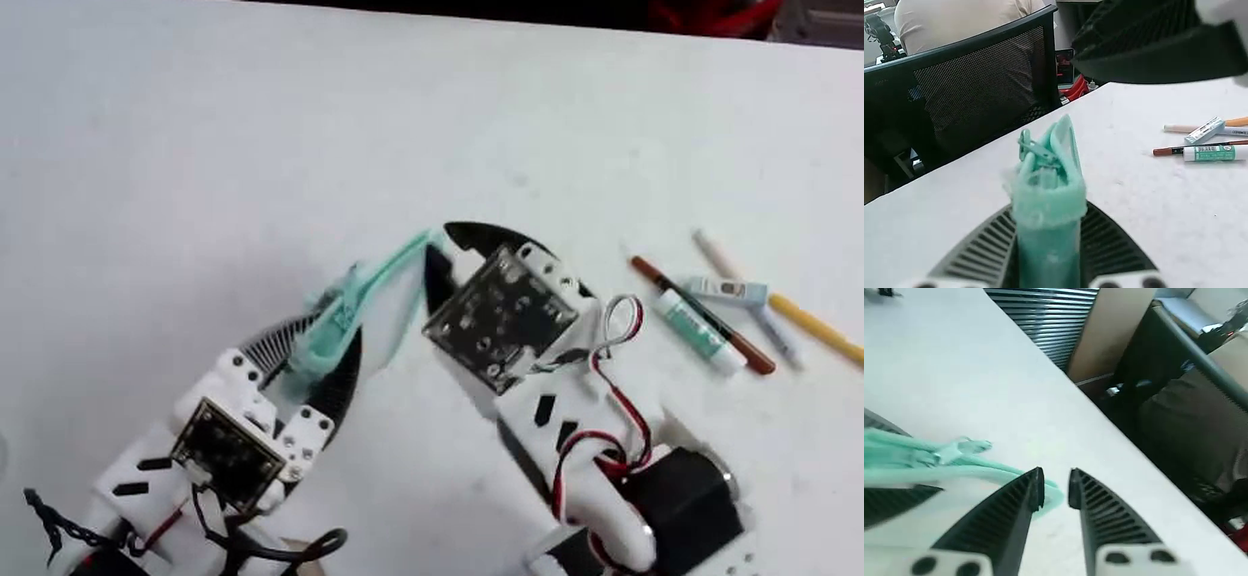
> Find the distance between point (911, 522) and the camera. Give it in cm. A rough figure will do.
That's 29cm.
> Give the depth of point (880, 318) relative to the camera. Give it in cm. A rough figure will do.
I'd estimate 43cm.
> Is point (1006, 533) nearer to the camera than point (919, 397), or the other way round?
Point (1006, 533).
